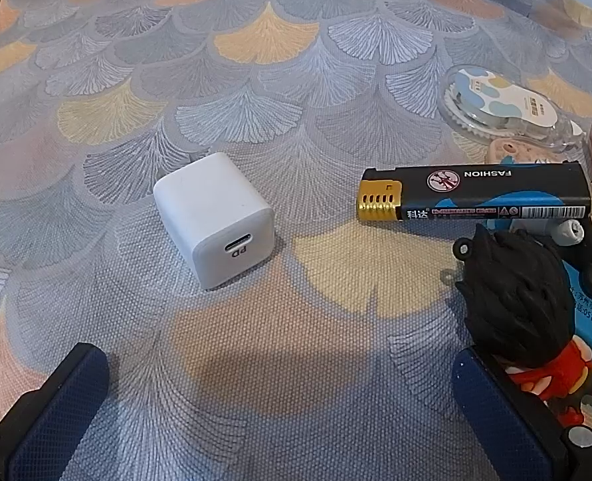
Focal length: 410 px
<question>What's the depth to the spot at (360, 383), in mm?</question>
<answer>around 112 mm</answer>
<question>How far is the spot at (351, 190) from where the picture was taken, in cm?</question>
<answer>around 15.2 cm</answer>
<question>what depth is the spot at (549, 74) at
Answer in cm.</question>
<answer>around 21.8 cm</answer>
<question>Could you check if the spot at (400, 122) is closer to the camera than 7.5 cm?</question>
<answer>nope</answer>
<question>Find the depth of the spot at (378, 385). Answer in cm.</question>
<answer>around 11.2 cm</answer>
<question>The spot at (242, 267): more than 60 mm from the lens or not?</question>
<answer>yep</answer>
